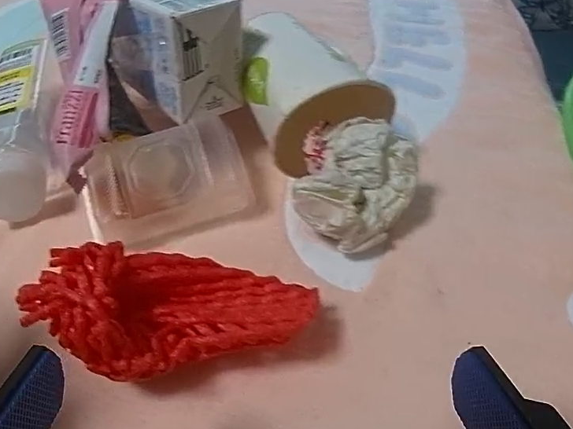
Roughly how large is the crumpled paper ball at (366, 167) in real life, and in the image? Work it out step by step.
Actual span ≈ 6.1 cm
Opposite edges: (319, 236), (393, 128)
Span in pixels = √((393 − 319)² + (236 − 128)²) = 131 px
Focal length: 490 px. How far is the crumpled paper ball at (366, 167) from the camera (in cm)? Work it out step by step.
Distance from the camera = focal length × actual span ÷ span in pixels = 490 × 6.1 ÷ 131 = 22.8 cm
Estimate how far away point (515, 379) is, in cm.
17.1
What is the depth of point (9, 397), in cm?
8.4
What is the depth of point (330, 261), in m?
0.227
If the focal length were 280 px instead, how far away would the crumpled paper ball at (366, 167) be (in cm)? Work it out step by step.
Distance from the camera = focal length × actual span ÷ span in pixels = 280 × 6.1 ÷ 131 = 13.0 cm
